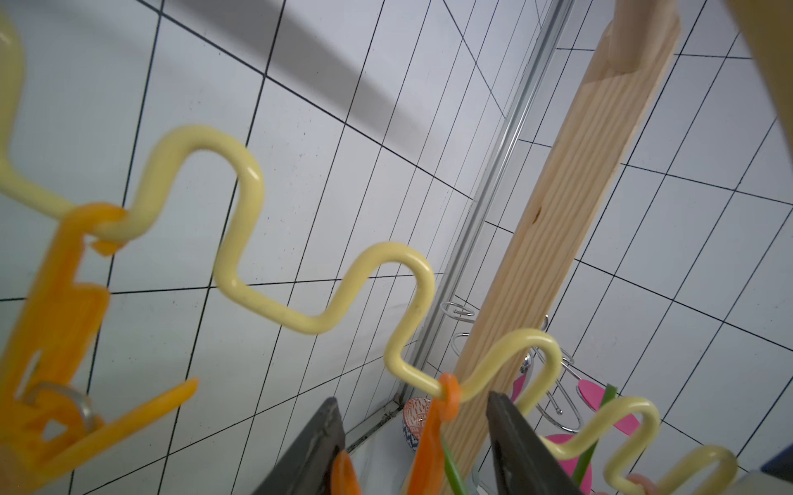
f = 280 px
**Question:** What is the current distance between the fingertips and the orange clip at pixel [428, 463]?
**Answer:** 1.6 centimetres

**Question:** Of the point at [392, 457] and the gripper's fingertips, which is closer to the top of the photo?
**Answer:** the gripper's fingertips

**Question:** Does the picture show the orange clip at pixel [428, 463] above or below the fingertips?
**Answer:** below

